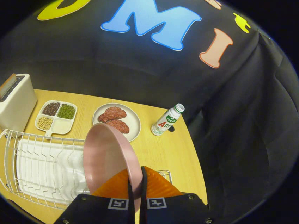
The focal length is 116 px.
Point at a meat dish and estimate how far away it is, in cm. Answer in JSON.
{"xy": [117, 120], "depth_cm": 46.8}
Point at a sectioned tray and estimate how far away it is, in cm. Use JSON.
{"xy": [57, 117], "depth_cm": 36.3}
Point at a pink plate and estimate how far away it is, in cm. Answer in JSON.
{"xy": [106, 156], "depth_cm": 21.5}
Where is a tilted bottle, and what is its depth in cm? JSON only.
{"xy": [166, 120], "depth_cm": 43.9}
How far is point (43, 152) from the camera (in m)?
0.275
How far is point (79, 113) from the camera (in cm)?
43.7
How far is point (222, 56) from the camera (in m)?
0.397
